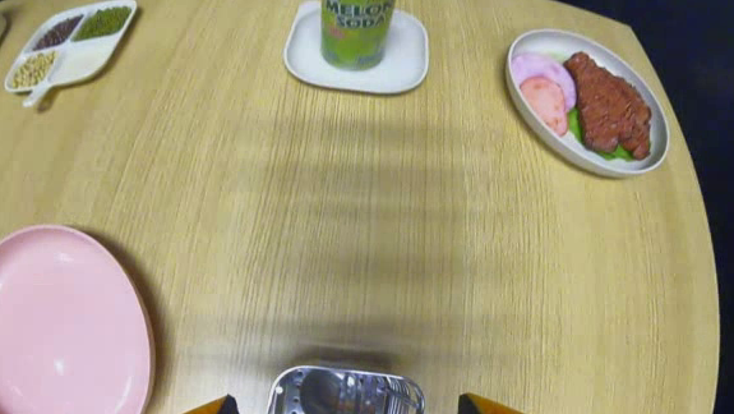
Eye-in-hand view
depth order pixel 669,308 vs pixel 157,51 - farther ... Pixel 157,51
pixel 152,76 distance from lens ... 37 cm
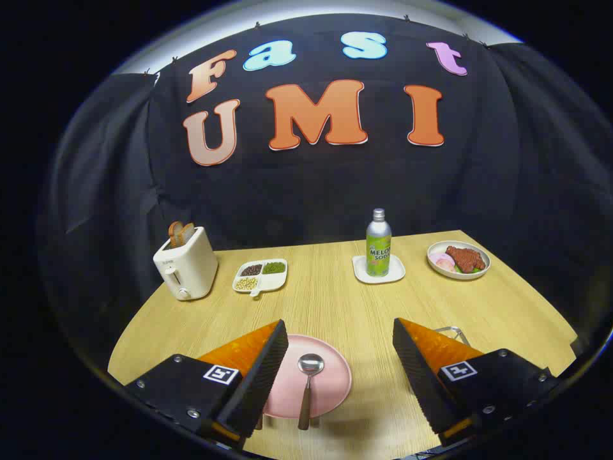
pixel 471,126 distance from lens ... 55 cm
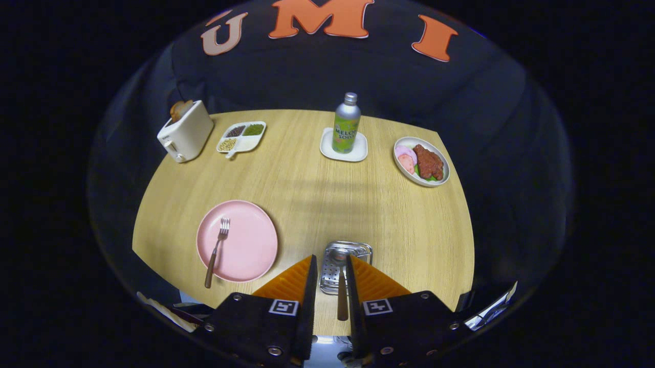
pixel 205,119 distance from lens ... 44 cm
